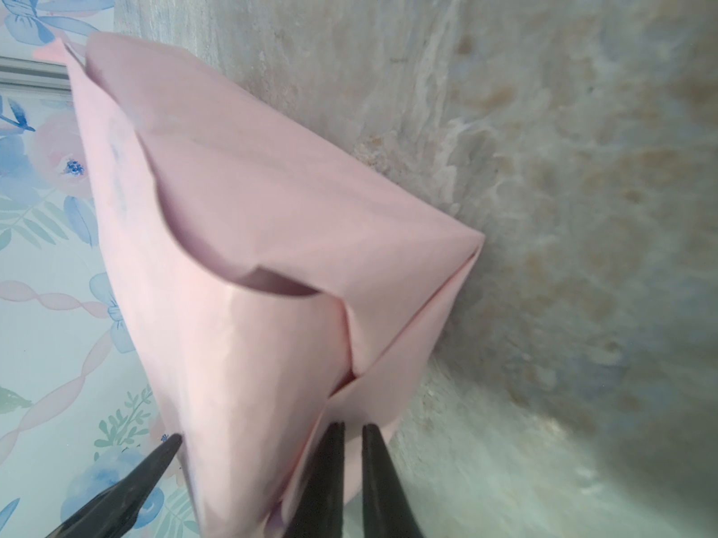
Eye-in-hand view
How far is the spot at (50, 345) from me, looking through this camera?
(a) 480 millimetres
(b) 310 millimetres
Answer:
a
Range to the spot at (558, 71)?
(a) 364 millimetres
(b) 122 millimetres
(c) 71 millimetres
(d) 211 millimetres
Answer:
c
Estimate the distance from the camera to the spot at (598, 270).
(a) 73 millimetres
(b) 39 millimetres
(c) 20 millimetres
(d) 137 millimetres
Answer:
a
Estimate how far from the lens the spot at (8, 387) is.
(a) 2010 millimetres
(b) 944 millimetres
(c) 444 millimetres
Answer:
c
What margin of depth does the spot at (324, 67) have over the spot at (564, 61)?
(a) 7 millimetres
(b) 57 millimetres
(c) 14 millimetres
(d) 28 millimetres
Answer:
b
